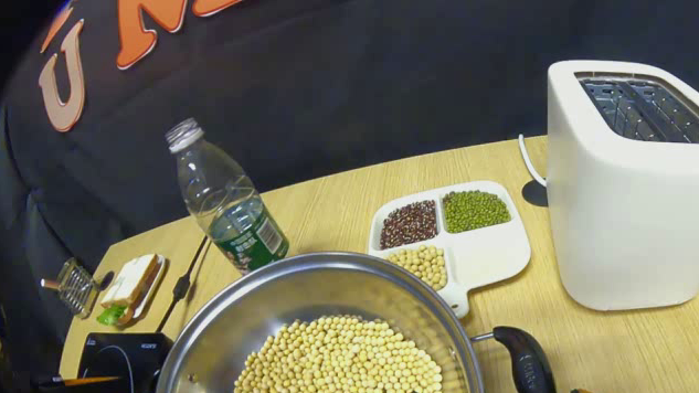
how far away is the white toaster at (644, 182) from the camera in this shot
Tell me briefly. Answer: It's roughly 113 millimeters from the lens.
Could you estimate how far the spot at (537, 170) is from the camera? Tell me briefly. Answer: About 347 millimeters from the camera.
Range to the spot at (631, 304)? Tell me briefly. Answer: The spot at (631, 304) sits about 157 millimeters away.
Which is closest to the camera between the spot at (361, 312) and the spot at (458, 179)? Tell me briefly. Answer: That's the spot at (361, 312).
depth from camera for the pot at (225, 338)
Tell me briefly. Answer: Looks like 249 millimeters.
